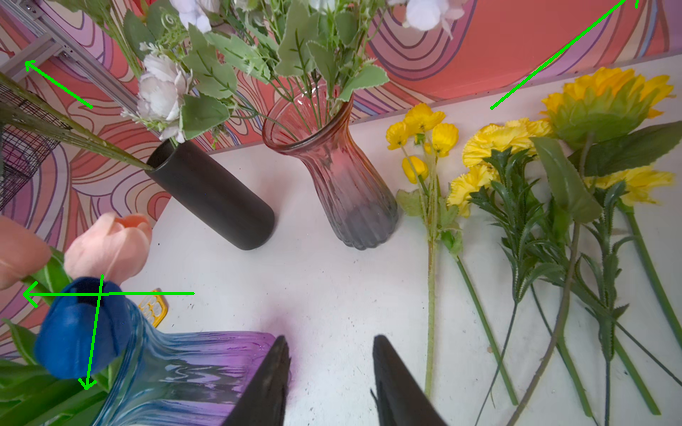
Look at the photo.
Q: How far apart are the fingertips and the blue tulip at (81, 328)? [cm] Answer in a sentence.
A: The distance separating the blue tulip at (81, 328) from the fingertips is 11.5 cm.
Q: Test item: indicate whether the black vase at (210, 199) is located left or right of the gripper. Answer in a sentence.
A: To bring the tool in line with the black vase at (210, 199), nudge it left.
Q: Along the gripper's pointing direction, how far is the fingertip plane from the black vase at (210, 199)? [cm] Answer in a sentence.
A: Along the tool axis, the black vase at (210, 199) sits beyond the tool tip by 29.1 cm.
